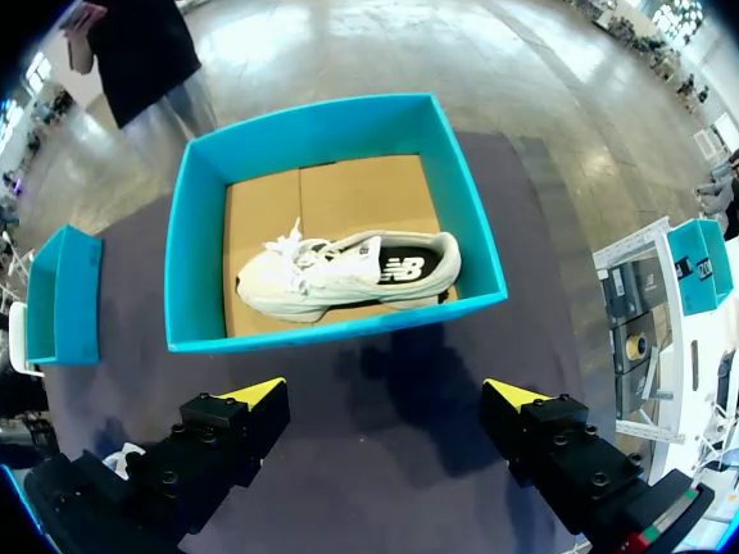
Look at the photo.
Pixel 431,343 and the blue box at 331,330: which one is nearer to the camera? The blue box at 331,330 is closest.
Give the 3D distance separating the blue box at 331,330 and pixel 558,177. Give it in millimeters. Estimated: 545 mm.
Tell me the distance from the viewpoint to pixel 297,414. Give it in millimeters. About 345 mm.
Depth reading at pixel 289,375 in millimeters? Pixel 289,375 sits about 360 mm away.
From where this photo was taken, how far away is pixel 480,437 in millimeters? I'd estimate 330 mm.
